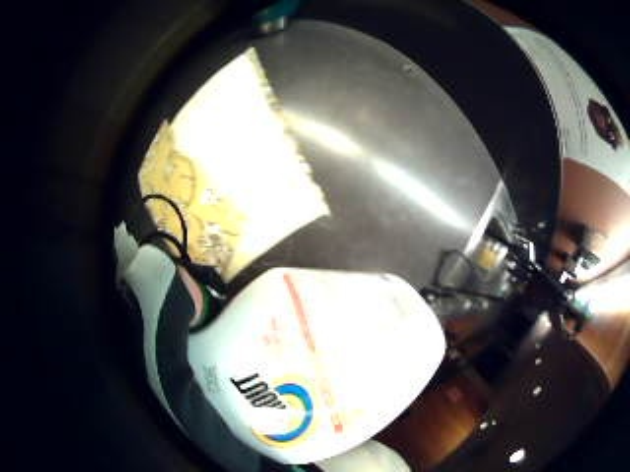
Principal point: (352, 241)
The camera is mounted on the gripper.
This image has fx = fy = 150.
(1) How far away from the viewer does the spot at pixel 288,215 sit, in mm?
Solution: 246 mm
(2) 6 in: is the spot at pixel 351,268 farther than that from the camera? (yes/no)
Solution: Yes
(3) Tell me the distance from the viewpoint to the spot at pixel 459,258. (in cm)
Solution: 42.3 cm
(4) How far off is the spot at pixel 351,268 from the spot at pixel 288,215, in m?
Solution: 0.173 m
